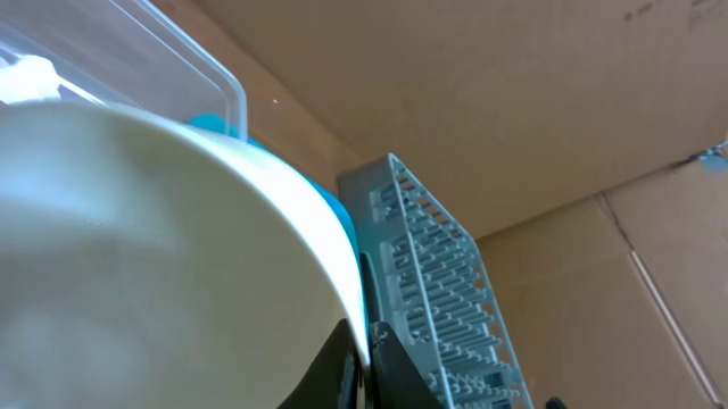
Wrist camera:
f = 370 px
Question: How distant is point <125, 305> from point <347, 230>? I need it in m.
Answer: 0.460 m

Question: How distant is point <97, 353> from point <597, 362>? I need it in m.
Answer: 1.151 m

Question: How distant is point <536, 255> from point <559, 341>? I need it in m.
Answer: 0.252 m

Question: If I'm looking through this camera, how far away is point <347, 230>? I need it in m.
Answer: 0.577 m

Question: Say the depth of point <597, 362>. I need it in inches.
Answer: 37.7 in

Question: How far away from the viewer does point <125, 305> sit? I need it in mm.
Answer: 120 mm

